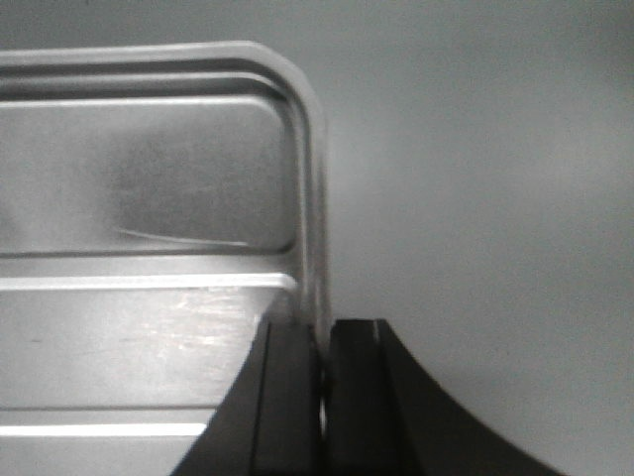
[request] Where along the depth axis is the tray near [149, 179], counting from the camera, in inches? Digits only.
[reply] 4.8
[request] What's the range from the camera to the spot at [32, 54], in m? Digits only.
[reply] 0.111
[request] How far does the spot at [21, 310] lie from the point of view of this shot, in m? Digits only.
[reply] 0.136
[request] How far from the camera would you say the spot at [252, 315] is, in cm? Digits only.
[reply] 12.9
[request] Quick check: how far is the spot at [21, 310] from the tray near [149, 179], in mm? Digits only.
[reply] 55
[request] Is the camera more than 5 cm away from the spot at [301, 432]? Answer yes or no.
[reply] Yes.
